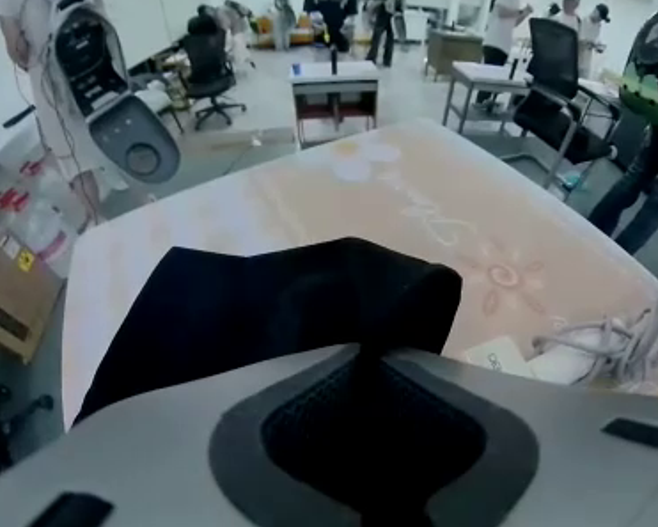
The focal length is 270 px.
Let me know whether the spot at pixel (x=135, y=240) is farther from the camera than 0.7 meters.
no
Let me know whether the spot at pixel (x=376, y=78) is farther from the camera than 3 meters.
no
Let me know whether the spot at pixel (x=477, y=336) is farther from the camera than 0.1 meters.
yes
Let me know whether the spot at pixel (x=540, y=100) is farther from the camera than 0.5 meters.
yes
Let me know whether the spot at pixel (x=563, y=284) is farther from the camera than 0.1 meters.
yes
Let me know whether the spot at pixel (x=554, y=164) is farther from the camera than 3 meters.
no
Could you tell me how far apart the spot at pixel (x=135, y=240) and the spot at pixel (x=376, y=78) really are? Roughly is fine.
~1.70 meters
